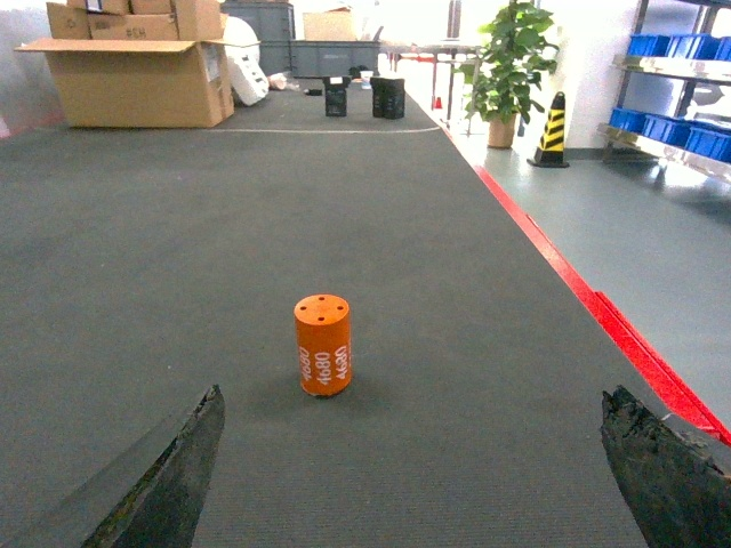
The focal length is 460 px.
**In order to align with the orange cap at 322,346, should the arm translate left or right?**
left

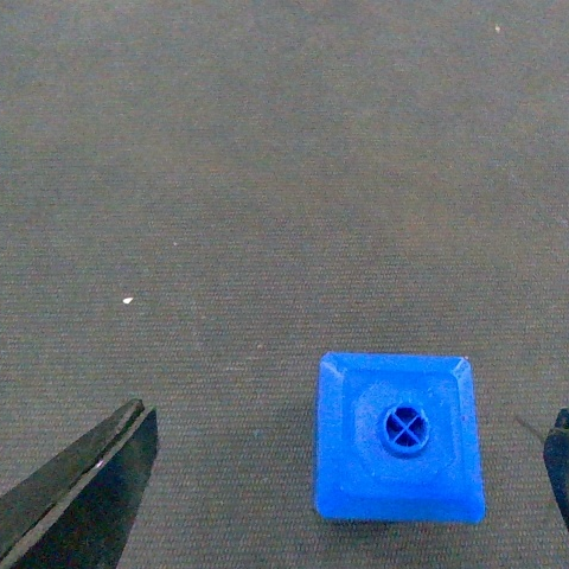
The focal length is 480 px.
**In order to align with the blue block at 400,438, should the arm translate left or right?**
right

